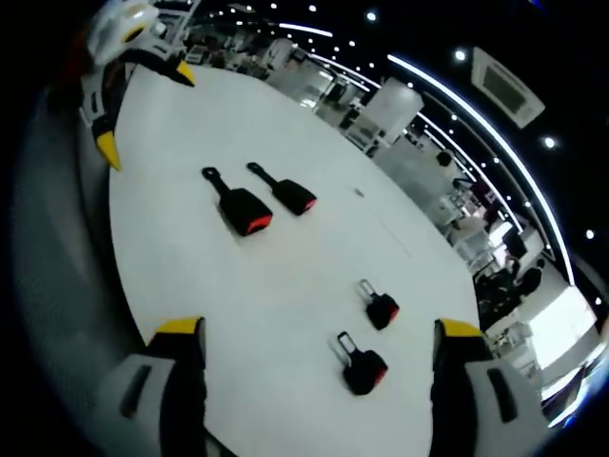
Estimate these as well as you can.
[request] Please report the distance between the lens and pixel [211, 90]. Use centimeters.
[reply] 62.6
[request] Please report the distance between the lens and pixel [254, 183]. Use centimeters.
[reply] 35.3
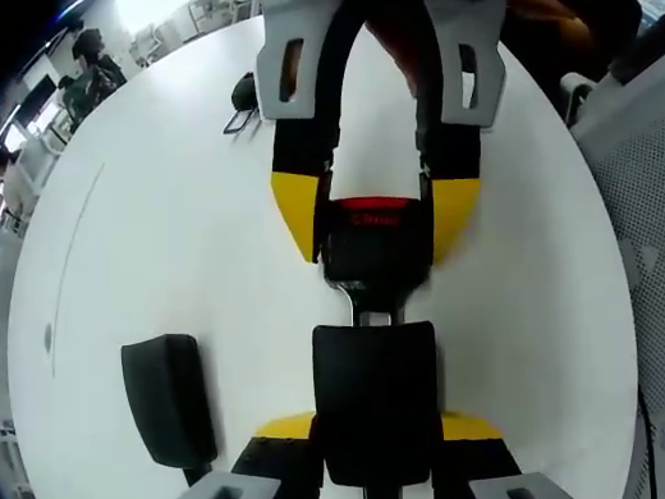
[request] Please report the distance between the lens and pixel [486, 407]. Use centimeters.
[reply] 10.2
[request] Please report the distance between the lens and pixel [186, 468]. Use centimeters.
[reply] 10.3
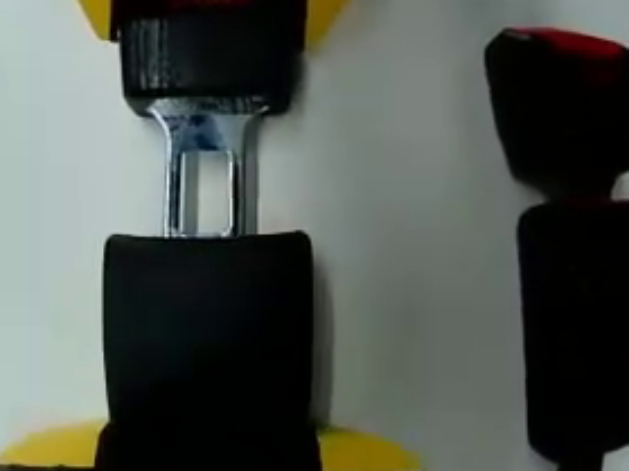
[request] Please report the distance between the lens and pixel [445, 341]. Use centimeters.
[reply] 14.2
[request] Please report the distance between the lens and pixel [506, 305]. Use centimeters.
[reply] 14.5
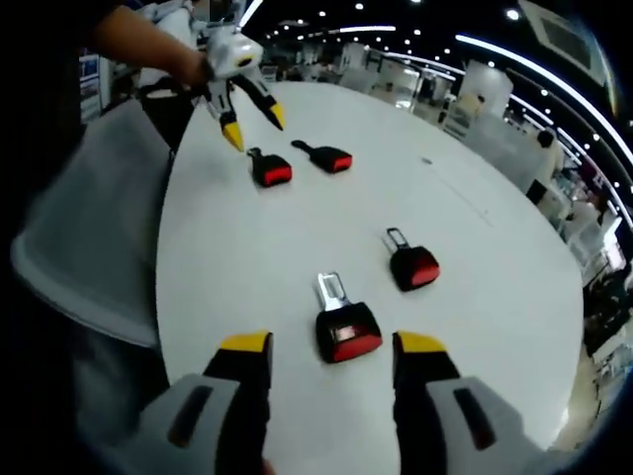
[request] Please report the distance between the lens and pixel [374, 109]. Use centimeters.
[reply] 88.0
[request] Please report the distance between the lens and pixel [341, 369]. Use centimeters.
[reply] 15.8
